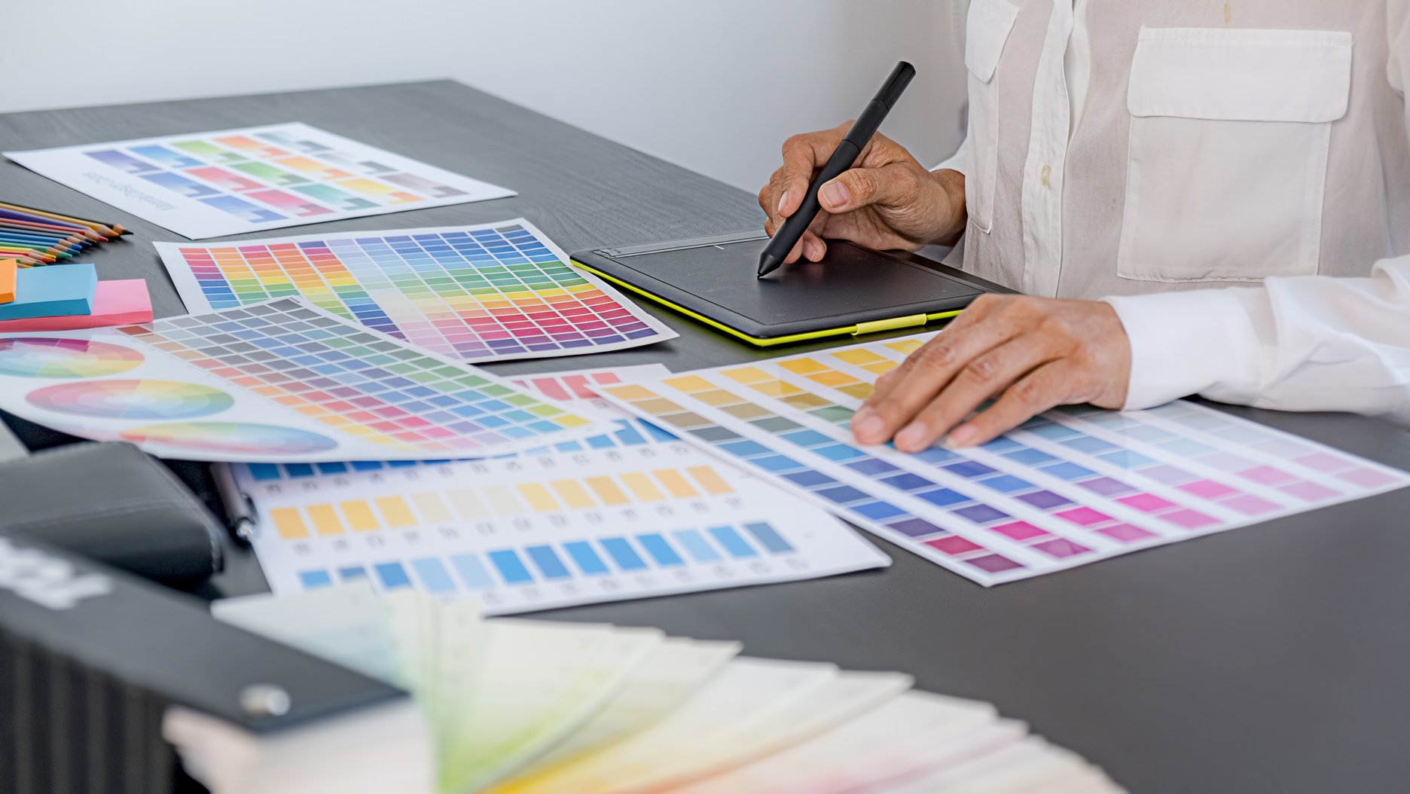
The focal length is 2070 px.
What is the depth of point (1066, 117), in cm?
124.6
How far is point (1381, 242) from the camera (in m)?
1.169
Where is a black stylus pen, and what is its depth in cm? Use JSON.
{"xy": [835, 168], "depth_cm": 116.5}
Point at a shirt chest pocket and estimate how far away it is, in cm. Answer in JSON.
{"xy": [1230, 153], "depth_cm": 116.4}
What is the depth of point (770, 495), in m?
0.813
